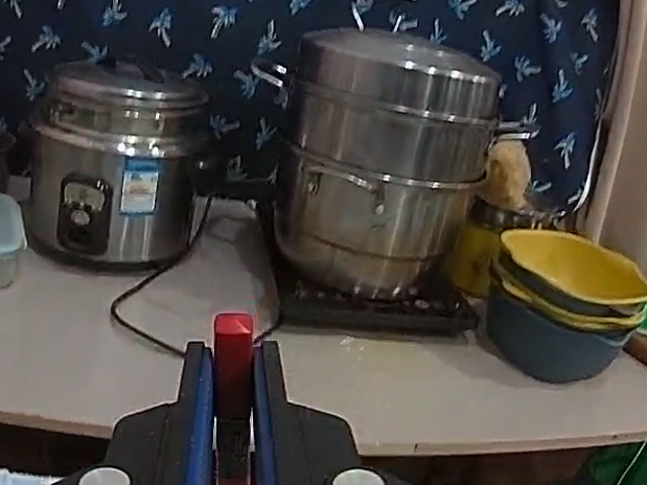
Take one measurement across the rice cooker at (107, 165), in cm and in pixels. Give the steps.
Physical size ≈ 22.8 cm
Opposite edges: (32, 152), (196, 181)
Apparent size = √((196 − 32)² + (181 − 152)²) = 167 px
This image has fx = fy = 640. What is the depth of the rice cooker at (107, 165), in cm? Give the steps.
Depth = focal length × physical size / apparent size = 640 × 22.8 / 167 = 87.4 cm
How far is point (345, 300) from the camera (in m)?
0.811
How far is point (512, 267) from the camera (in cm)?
76.9
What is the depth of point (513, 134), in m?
1.021
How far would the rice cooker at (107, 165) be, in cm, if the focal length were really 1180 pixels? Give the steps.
Depth = focal length × physical size / apparent size = 1180 × 22.8 / 167 = 161.1 cm
